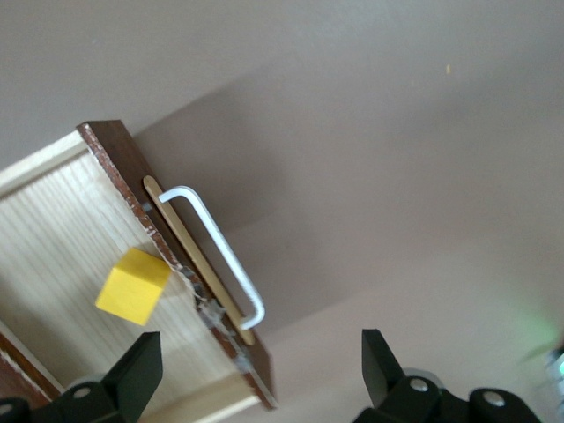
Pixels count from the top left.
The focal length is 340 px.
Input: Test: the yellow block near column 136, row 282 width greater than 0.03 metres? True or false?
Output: true
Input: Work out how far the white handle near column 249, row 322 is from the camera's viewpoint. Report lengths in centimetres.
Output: around 35.9 centimetres
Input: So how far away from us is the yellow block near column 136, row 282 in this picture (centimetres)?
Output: around 31.3 centimetres
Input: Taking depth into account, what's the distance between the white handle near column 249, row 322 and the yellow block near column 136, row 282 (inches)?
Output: around 4.8 inches
